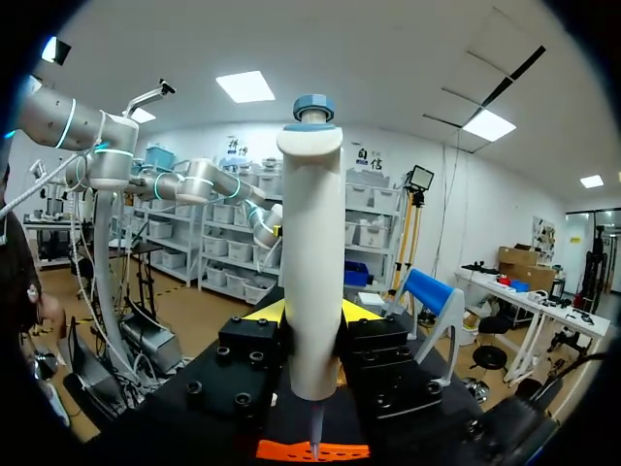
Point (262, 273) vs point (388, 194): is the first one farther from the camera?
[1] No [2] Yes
[2]
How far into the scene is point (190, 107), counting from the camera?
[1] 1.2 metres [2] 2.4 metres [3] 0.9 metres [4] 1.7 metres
[2]
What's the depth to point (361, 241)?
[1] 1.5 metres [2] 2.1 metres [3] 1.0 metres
[2]
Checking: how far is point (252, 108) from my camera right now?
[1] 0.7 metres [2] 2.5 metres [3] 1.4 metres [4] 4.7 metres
[2]
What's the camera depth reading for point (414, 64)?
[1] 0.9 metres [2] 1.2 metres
[2]
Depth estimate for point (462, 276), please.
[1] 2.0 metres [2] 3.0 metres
[1]
